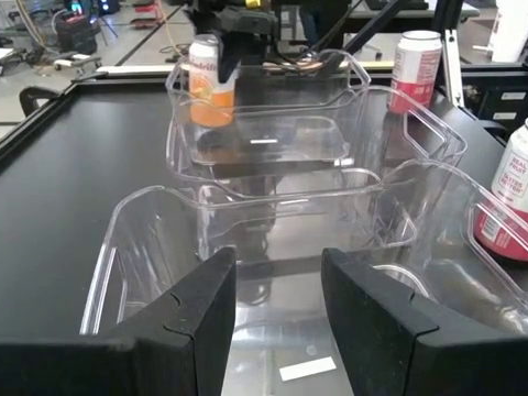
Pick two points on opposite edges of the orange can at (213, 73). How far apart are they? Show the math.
True span ≈ 12.4 cm
Edge pixels: (213, 35), (213, 127)
Span in pixels = 127 − 35 = 92 px
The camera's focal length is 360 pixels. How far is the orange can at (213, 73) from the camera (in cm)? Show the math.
Depth = focal length × true span ÷ span in pixels = 360 × 12.4 ÷ 92 = 48.5 cm
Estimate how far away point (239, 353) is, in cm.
27.3
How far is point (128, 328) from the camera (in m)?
0.060
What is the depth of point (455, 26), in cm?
67.7
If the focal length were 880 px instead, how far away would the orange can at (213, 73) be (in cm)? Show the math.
Depth = focal length × true span ÷ span in pixels = 880 × 12.4 ÷ 92 = 118.6 cm
